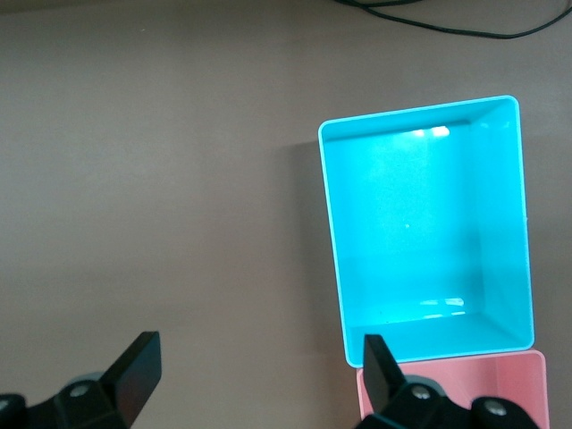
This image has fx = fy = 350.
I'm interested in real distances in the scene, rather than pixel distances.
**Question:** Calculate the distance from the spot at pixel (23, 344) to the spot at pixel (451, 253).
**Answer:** roughly 71.6 cm

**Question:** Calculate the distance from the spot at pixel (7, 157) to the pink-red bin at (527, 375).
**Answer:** roughly 85.1 cm

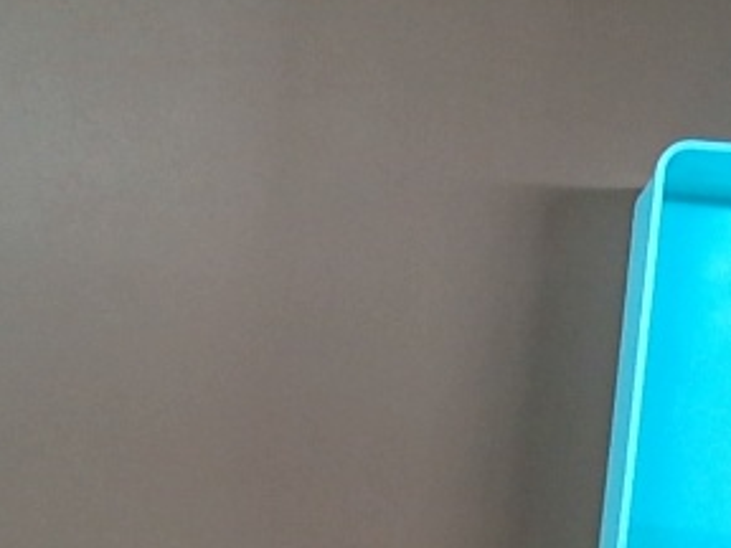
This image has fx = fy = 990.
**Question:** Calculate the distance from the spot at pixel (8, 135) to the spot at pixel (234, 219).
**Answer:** roughly 13.7 cm

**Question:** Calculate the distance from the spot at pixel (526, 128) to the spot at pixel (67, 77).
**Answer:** roughly 25.8 cm

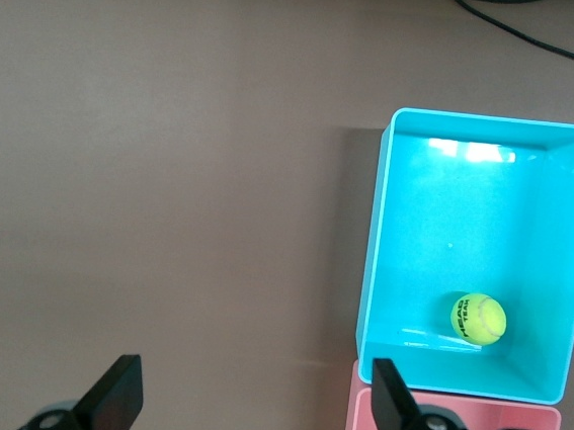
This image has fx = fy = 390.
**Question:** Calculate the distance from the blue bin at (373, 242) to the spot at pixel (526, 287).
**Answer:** roughly 22.9 cm

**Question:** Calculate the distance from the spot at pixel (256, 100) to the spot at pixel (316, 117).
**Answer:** roughly 8.4 cm

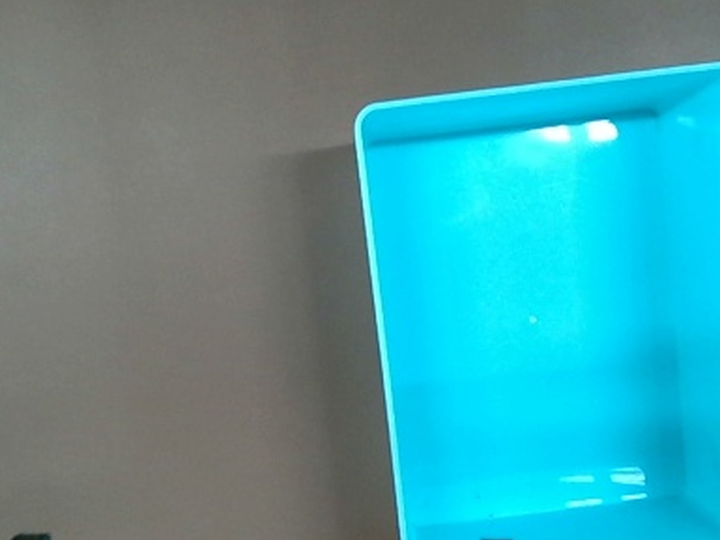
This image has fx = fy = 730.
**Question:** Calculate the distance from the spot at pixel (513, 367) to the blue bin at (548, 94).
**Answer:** roughly 20.9 cm

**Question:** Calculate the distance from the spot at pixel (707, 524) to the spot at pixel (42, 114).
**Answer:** roughly 55.2 cm

